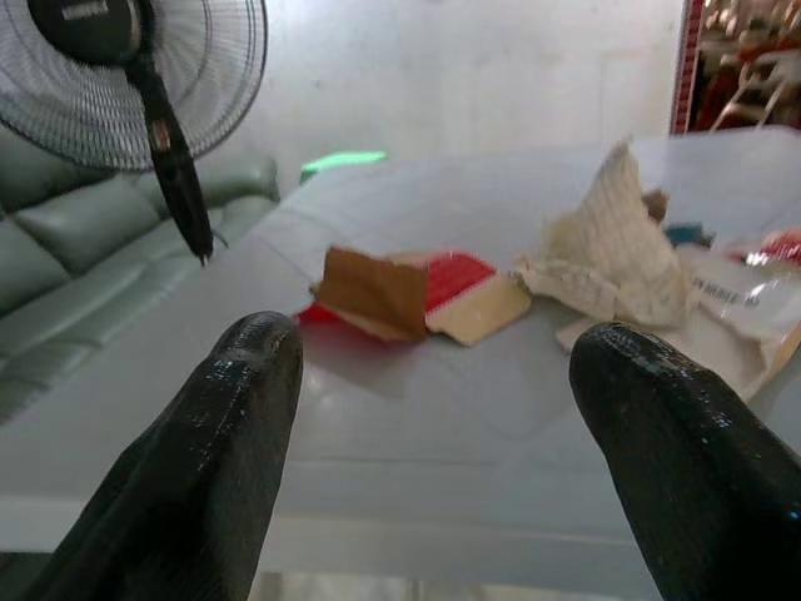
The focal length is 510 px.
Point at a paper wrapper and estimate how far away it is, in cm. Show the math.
Location: (610, 263)
Edge pixels: (573, 213), (690, 311)
Size in pixels = sqrt((690 - 573)^2 + (311 - 213)^2) = 153 px
Actual size: about 9.9 cm
Depth = focal length * actual size / size in pixels = 510 * 9.9 / 153 = 33.0 cm
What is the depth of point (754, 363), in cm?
26.0
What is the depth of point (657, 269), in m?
0.344
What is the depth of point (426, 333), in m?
0.342
